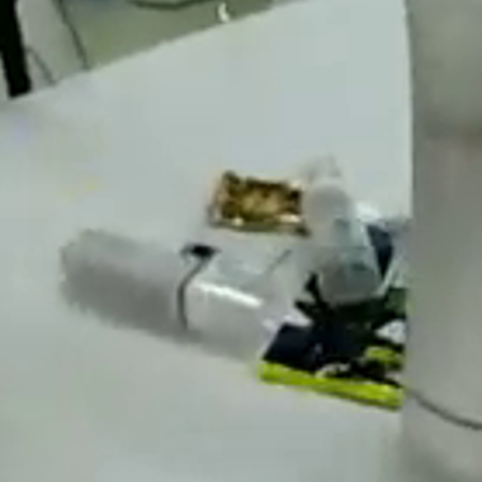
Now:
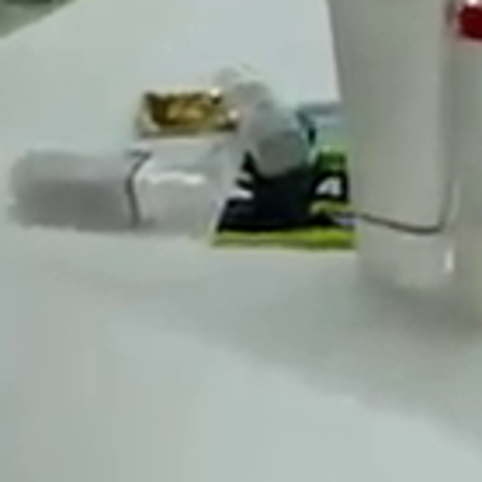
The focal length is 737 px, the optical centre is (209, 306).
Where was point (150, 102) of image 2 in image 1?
[229, 184]
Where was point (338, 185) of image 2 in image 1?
[400, 332]
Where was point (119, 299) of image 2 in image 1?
[149, 420]
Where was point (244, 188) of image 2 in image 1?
[303, 313]
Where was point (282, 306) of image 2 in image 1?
[312, 467]
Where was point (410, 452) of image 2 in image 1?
out of view
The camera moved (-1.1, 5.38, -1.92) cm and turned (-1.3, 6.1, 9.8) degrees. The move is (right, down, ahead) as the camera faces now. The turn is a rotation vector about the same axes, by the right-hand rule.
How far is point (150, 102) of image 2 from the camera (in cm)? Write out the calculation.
In image 1: (229, 184)
Lens distortion: too large to triangulate
Depth by eye ≈ 50.1 cm
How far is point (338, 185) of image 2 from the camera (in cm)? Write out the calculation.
In image 1: (400, 332)
Lens distortion: small
Corrected for the turn = (400, 332) rotated by (1.3, -6.1, -9.8) degrees = (319, 289)
Shift in y = 289 − 185 = 104 px
Pixels from centre = 289 − 306 = -17 px
Depth = (focal length × move down − pixels from centre × move ahead) / shift = (737 × 5.38 − (-17) × (-1.92)) / 104 = (3965.06 − 32.64) / 104 = 3932.42 / 104 = 37.8 cm
